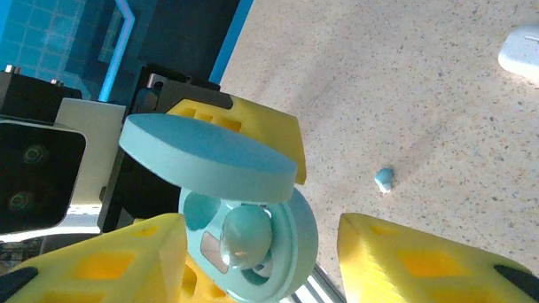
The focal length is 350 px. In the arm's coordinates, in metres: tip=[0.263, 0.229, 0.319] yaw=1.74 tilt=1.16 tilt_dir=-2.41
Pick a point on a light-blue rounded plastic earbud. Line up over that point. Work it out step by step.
Light-blue rounded plastic earbud: at (246, 236)
Going straight down, the gripper lands at: (278, 231)
Offset right in the picture ≈ -0.006 m
Offset up in the picture ≈ -0.001 m
Picture right, in the arm's axes = (cos(yaw), sin(yaw)) = (cos(1.74), sin(1.74)) = (-0.168, 0.986)
Picture up, in the arm's axes = (-sin(yaw), cos(yaw)) = (-0.986, -0.168)
Move = offset right × picture right + offset up × picture up = -0.006 × (-0.168, 0.986) + (-0.001) × (-0.986, -0.168) = (0.002, -0.006) m
Goal = tip + move = (0.263, 0.229) + (0.002, -0.006) = (0.265, 0.223) m
Length of the move = √(0.002² + (-0.006)²) = 0.006 m
Lined up before moving (within 0.02 m)? 0.006 < 0.02, so yes
